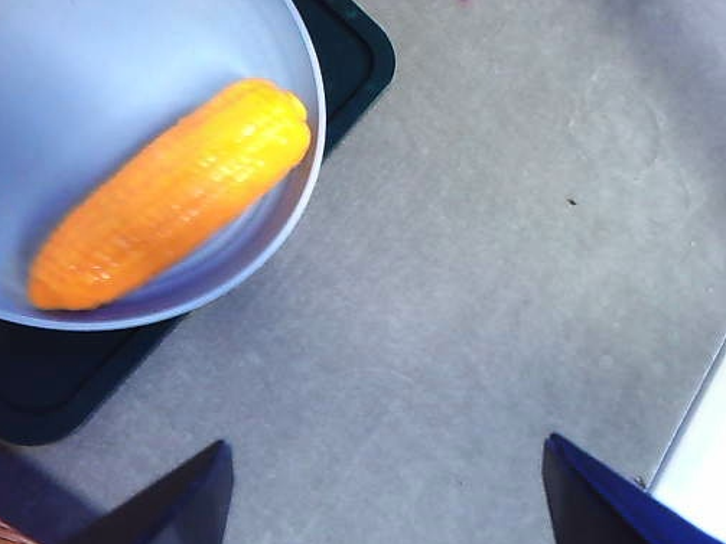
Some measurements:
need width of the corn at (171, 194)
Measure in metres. It's about 0.04 metres across.
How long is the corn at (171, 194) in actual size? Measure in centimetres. I make the corn at (171, 194) about 13 centimetres.
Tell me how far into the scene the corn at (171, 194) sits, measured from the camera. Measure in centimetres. Somewhere near 26 centimetres.
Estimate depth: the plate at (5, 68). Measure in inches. Close to 11 inches.
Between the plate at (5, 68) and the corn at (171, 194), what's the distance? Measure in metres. About 0.10 metres, straight-line.
